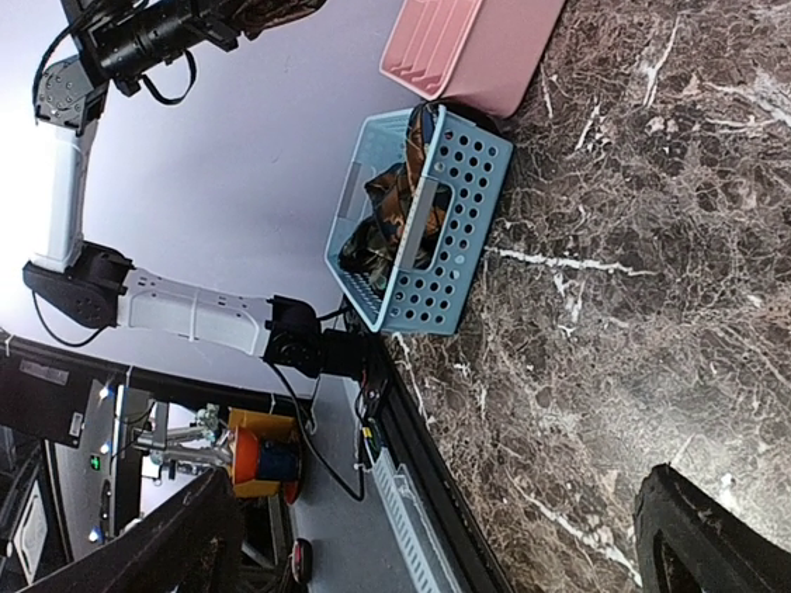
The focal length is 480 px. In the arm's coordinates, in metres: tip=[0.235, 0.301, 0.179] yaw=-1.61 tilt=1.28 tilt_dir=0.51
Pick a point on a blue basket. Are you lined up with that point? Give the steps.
Blue basket: at (469, 158)
Going straight down, the gripper lands at: (773, 461)
Offset right in the image ~ -0.174 m
Offset up in the image ~ 0.279 m
Image right, in the arm's axes = (cos(yaw), sin(yaw)) = (cos(-1.61), sin(-1.61)) = (-0.039, -0.999)
Image up, in the arm's axes = (-sin(yaw), cos(yaw)) = (0.999, -0.039)
Move = offset right * image right + offset up * image up = -0.174 * (-0.039, -0.999) + 0.279 * (0.999, -0.039) = (0.286, 0.163) m
New position = tip + move = (0.235, 0.301) + (0.286, 0.163) = (0.521, 0.464) m
Distance to move = sqrt(0.286**2 + 0.163**2) = 0.329 m
Lined up (within 0.02 m)? 0.329 >= 0.02, so no
